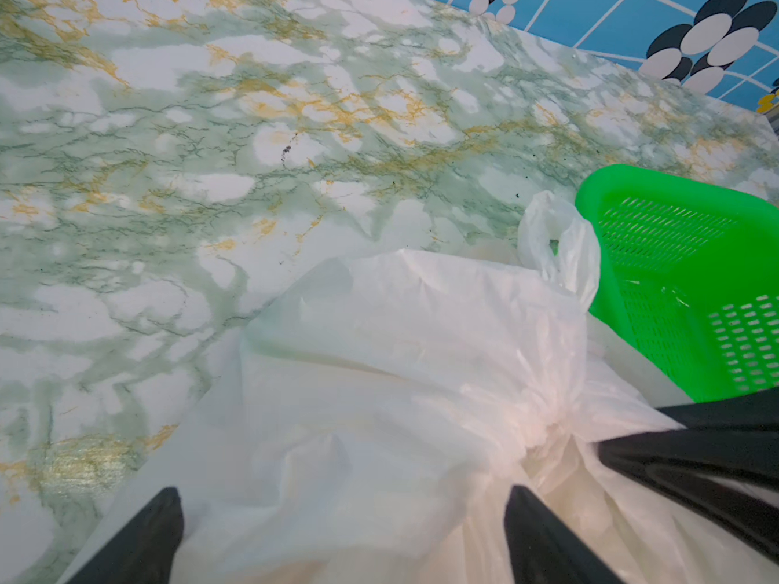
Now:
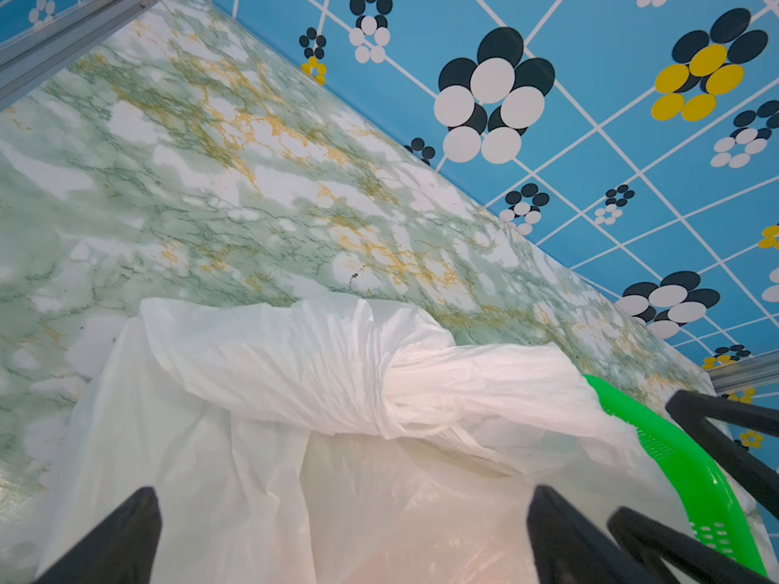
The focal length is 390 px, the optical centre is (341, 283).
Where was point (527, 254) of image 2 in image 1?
[514, 46]
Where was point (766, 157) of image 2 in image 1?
out of view
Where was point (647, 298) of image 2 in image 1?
[678, 48]
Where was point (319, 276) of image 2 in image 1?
[239, 166]
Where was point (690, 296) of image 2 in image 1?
[736, 23]
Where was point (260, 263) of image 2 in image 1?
[153, 176]
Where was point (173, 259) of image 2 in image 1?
[31, 212]
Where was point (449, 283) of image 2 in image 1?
[416, 117]
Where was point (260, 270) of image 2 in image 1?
[156, 185]
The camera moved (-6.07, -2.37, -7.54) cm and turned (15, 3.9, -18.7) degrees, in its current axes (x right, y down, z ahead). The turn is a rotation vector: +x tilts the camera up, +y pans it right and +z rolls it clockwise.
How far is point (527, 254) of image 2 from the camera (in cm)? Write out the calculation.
In image 1: (514, 46)
Lens distortion: small, but non-square pixels can throw off triangulation
Depth ≈ 61.1 cm
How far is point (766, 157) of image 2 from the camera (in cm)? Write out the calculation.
In image 1: out of view, so can't triangulate
Depth ≈ 50.6 cm
